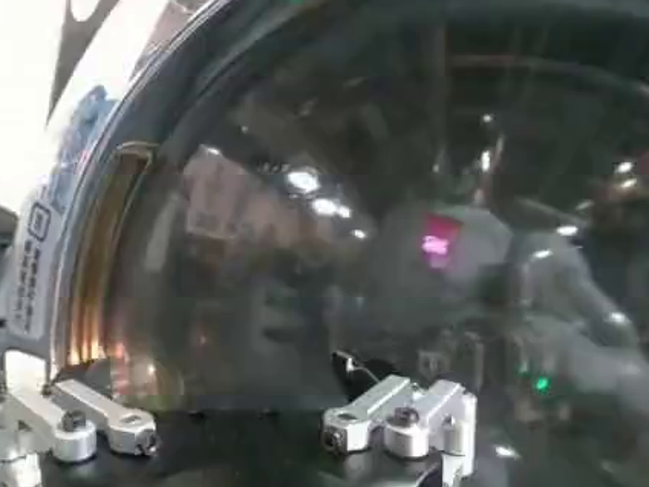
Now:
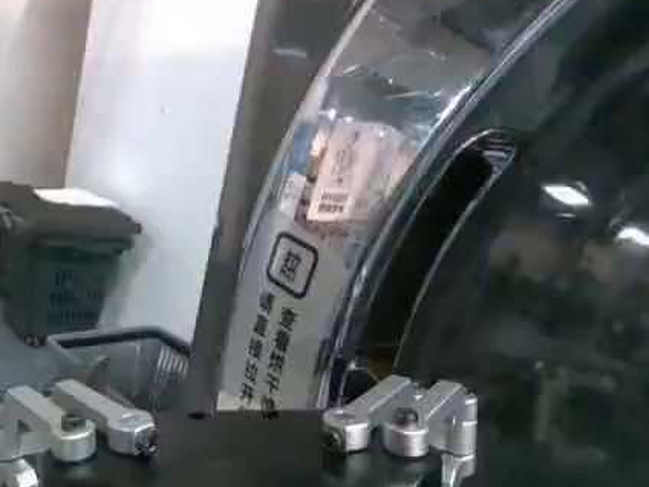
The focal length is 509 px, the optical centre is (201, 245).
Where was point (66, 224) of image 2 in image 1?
out of view
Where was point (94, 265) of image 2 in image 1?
out of view
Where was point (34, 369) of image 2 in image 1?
out of view
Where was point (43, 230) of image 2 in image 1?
out of view
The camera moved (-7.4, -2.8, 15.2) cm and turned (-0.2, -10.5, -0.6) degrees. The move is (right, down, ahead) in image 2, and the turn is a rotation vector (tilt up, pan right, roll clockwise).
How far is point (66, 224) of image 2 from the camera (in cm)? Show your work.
Match in image 1: out of view, so can't triangulate
Estimated depth: about 154.1 cm
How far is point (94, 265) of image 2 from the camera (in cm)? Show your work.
Match in image 1: out of view, so can't triangulate
Estimated depth: about 162.1 cm
